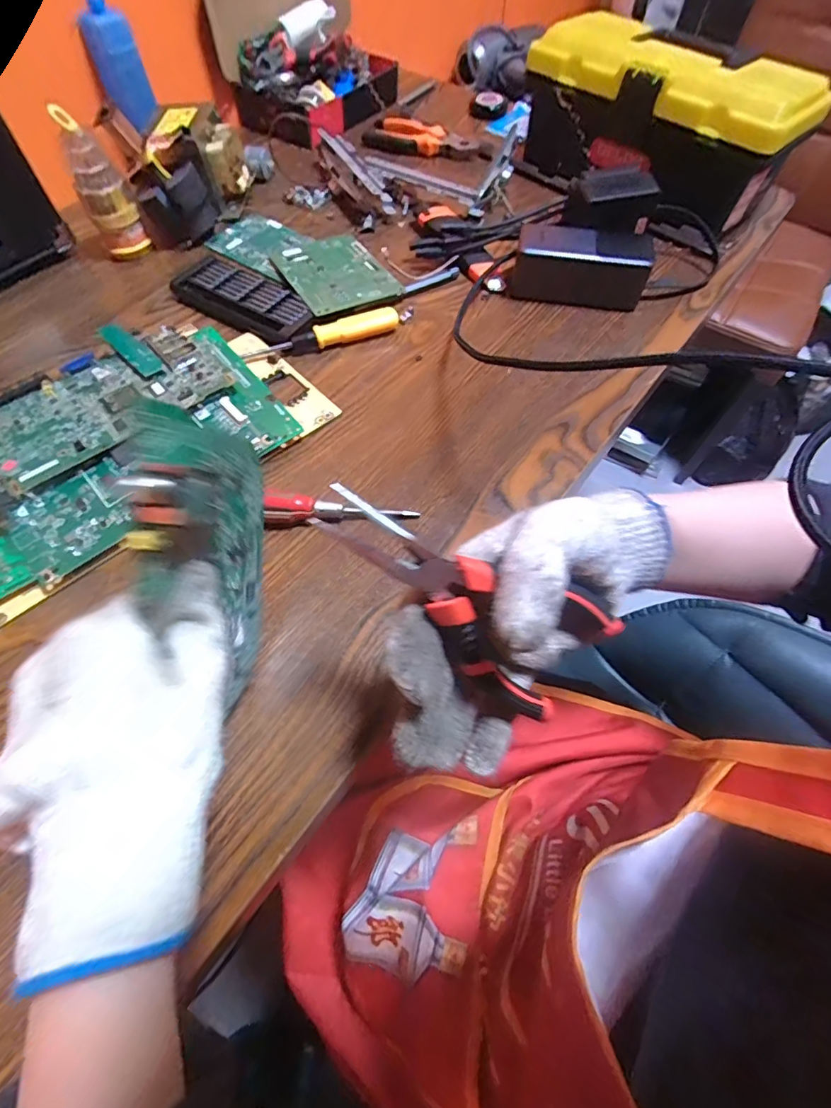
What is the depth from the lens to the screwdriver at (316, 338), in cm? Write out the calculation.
Edge pixels: (243, 358), (411, 313)
True size parallel to the image plane ≈ 16.0 cm
Size in the image = √((411 - 243)² + (358 - 313)²) = 174 px
Focal length ≈ 490 px
Depth = focal length × true size / size in the image = 490 × 16.0 / 174 = 45.1 cm
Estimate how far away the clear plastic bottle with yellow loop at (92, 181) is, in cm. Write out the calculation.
Edge pixels: (56, 104), (134, 258)
True size parallel to the image plane ≈ 16.8 cm
Size in the image = √((134 - 56)² + (258 - 104)²) = 173 px
Depth = focal length × true size / size in the image = 490 × 16.8 / 173 = 47.6 cm
